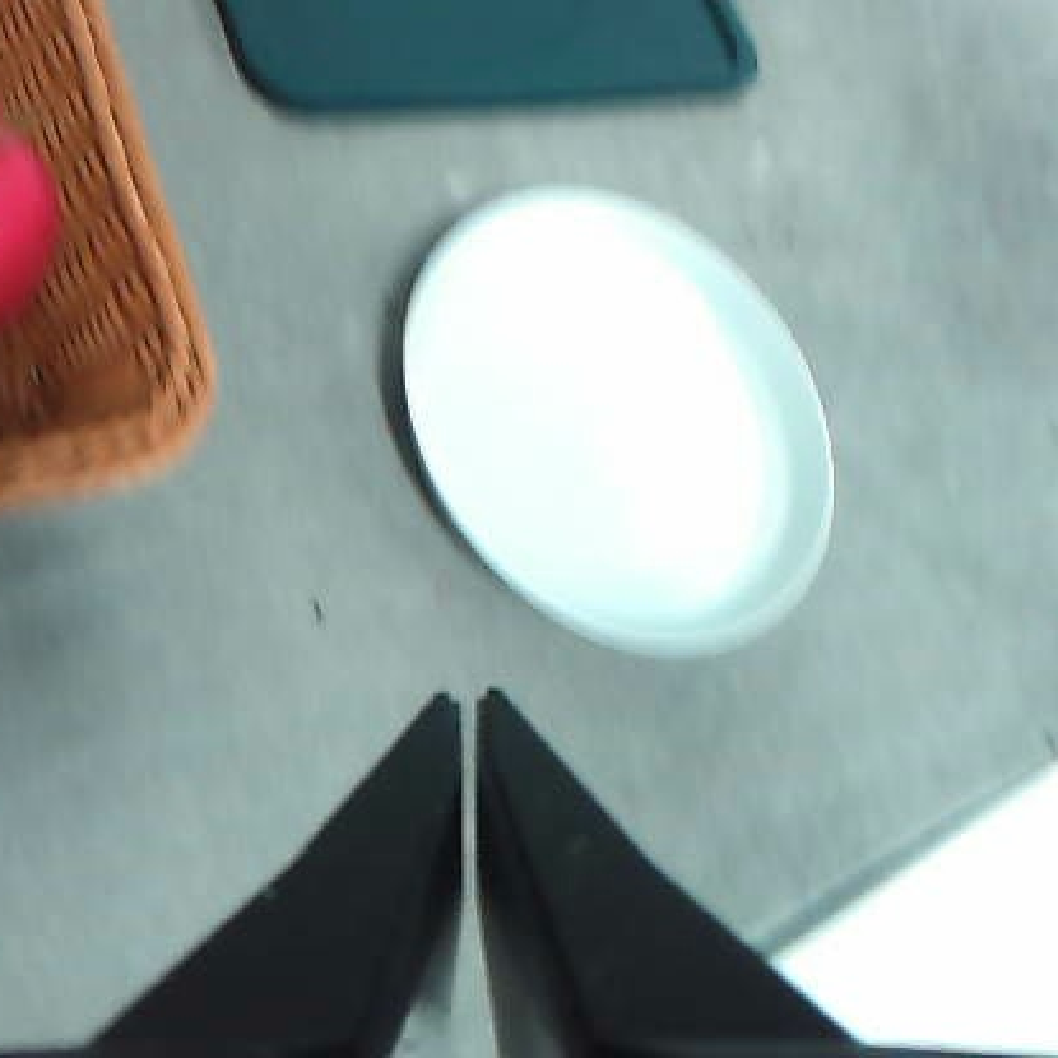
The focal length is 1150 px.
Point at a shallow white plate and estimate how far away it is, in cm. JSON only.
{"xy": [618, 419], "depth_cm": 44.8}
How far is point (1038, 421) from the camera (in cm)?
56.8
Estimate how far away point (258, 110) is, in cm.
43.2
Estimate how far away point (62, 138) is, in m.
0.34
